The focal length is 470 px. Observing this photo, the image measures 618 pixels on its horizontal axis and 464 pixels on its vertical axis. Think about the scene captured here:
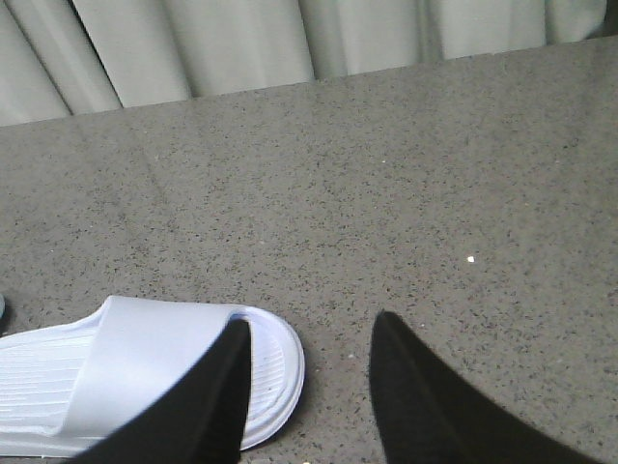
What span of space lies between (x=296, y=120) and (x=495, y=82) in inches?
9.05

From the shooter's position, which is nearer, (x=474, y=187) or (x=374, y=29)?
(x=474, y=187)

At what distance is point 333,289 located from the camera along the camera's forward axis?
35.6 cm

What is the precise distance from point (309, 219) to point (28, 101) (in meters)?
0.47

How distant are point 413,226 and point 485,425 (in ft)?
1.08

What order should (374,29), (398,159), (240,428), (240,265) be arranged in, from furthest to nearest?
1. (374,29)
2. (398,159)
3. (240,265)
4. (240,428)

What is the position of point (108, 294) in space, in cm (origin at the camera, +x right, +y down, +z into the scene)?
(-16.8, 6.0, 39.2)

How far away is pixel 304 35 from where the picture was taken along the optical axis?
23.22 inches

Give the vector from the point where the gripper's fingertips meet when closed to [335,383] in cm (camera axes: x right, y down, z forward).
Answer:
(1.4, 7.0, 18.3)

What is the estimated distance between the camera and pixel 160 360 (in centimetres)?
27.5

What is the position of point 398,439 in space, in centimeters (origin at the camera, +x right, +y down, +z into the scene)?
(1.6, 3.9, 8.6)

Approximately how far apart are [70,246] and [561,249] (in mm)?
420

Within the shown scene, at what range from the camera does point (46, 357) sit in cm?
32.8

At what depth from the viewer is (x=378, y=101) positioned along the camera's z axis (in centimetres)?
55.2

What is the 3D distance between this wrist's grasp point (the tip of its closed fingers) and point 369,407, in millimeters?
189

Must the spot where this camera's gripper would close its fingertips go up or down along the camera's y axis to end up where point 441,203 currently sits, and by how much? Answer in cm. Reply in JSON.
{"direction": "up", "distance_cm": 4.8}

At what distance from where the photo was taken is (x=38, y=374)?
319 mm

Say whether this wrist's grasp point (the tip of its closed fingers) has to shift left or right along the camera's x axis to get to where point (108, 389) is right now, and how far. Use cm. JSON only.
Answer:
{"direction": "left", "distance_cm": 11.3}

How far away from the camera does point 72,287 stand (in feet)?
1.33

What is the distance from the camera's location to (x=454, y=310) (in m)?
0.33

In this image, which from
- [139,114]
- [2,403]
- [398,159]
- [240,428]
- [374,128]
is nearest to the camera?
[240,428]

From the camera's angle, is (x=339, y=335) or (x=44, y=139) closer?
(x=339, y=335)

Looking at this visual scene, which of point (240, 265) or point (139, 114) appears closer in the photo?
point (240, 265)

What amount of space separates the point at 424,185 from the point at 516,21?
0.29 m

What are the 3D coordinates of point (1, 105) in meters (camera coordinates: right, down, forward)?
(-0.425, -0.158, 0.650)

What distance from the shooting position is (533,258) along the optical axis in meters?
0.35

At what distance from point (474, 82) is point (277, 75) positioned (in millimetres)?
244
